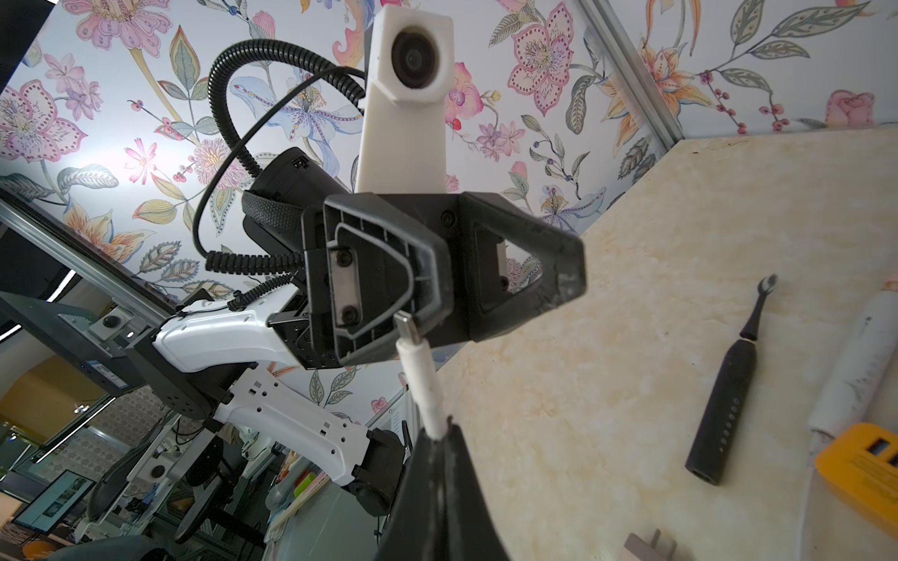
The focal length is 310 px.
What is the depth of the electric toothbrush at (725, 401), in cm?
31.9
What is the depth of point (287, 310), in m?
0.250
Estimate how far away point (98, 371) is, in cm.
53.3
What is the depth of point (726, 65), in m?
0.487
